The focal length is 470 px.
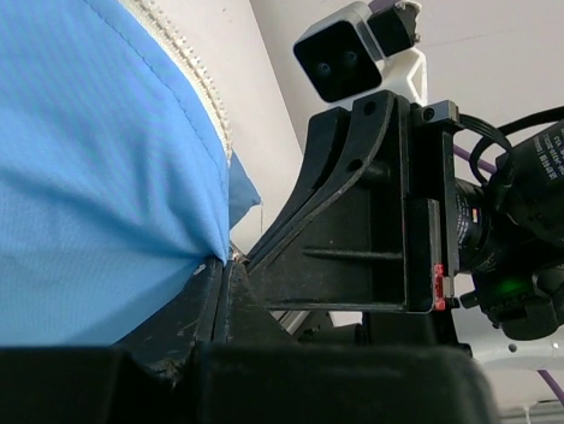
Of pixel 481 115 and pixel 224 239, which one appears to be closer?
pixel 224 239

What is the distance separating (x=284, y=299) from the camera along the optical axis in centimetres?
18.3

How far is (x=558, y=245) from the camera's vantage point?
0.274m

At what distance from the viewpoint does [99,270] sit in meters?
0.154

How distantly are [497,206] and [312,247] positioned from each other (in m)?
0.127

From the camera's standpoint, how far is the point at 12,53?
0.150 metres

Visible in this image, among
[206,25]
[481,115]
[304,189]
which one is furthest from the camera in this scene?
[481,115]

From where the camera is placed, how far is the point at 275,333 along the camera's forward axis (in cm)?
8.7

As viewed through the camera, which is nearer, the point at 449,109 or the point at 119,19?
the point at 119,19

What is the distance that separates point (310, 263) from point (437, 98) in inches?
22.26

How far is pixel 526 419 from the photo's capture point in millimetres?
679

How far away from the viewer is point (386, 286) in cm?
21.6

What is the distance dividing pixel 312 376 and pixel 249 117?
560mm

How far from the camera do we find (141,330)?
8.7 centimetres

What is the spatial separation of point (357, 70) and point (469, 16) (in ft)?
1.586

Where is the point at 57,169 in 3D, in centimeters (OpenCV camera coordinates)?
(-7.6, -1.4, 15.3)

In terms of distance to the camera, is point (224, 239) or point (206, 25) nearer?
point (224, 239)

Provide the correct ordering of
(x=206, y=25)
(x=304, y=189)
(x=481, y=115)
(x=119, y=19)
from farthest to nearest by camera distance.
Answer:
(x=481, y=115)
(x=206, y=25)
(x=304, y=189)
(x=119, y=19)

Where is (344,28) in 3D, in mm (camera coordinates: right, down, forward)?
(32, -96, 253)

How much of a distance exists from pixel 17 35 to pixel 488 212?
0.245m

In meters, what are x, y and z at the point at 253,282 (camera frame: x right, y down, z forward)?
(-0.011, 0.026, 0.174)

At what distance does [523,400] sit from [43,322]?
2.402 ft

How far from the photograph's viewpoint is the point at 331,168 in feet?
0.752
